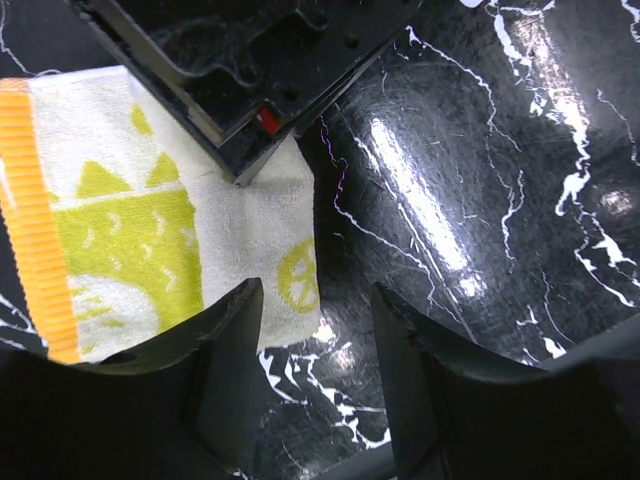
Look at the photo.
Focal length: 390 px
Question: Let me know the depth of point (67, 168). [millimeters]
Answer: 175 mm.

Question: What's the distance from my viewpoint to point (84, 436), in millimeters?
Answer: 48 mm.

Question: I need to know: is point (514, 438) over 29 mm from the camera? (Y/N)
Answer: Y.

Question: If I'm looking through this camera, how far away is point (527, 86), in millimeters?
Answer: 172 mm.

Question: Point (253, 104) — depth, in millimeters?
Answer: 77 mm.

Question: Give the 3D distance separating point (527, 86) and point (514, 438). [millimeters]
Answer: 169 mm.

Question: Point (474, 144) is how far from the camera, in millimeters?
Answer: 179 mm.

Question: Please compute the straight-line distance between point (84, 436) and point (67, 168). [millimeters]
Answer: 164 mm.

